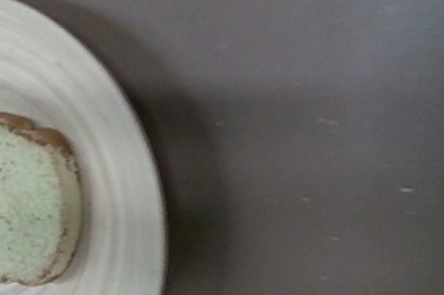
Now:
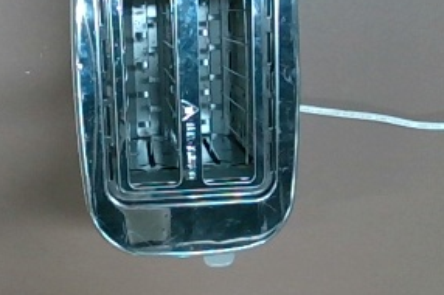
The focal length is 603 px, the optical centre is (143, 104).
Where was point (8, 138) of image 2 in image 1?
out of view
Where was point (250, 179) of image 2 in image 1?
out of view
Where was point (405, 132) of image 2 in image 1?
out of view
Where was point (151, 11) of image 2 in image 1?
out of view
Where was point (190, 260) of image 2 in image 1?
out of view
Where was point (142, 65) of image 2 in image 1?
out of view
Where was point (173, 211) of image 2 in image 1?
out of view
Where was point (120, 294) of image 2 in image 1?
out of view
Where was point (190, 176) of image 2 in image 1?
out of view
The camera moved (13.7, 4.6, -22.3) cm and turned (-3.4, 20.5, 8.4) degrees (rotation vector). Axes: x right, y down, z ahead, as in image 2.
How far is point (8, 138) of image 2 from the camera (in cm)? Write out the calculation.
Same point in image 1: out of view, so can't triangulate
Estimated depth: about 59.3 cm
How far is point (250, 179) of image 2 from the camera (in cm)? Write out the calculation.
Same point in image 1: out of view, so can't triangulate
Estimated depth: about 42.7 cm
